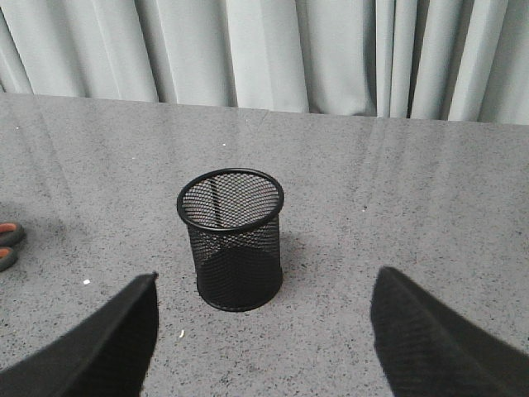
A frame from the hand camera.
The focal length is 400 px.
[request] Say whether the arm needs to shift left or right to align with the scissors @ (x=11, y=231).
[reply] Left.
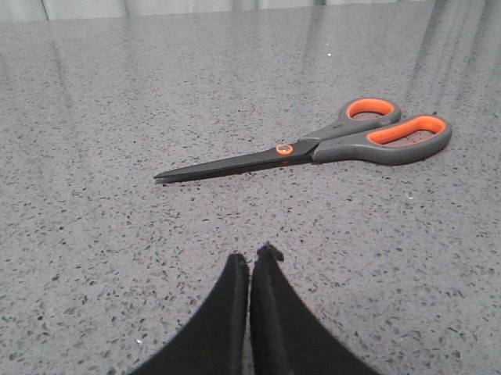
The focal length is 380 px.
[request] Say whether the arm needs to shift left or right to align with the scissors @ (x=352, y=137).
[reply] Right.
